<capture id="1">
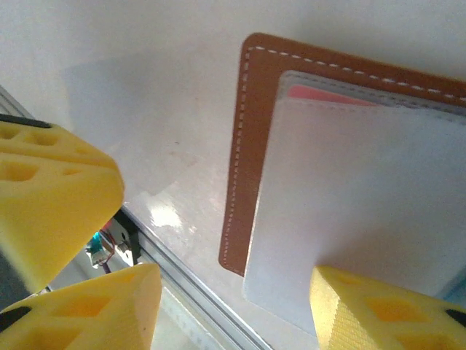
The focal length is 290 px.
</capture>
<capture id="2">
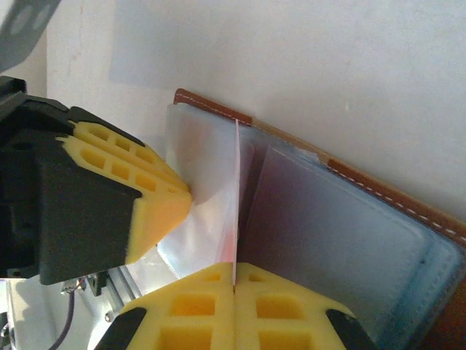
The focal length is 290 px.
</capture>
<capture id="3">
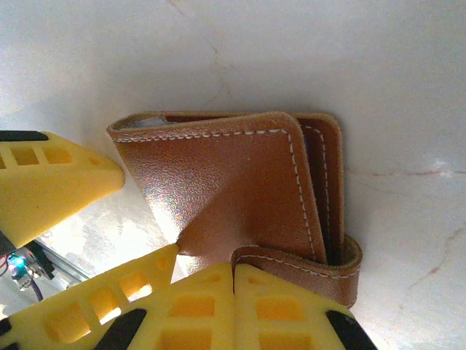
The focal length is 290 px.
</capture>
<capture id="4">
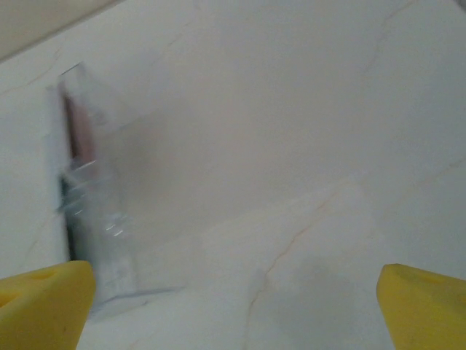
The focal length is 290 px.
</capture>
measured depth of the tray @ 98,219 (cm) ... 29
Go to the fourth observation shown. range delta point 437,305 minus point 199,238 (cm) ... -20
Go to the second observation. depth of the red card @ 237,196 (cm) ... 12
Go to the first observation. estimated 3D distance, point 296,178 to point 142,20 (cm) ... 10
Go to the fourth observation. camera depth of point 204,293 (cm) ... 25
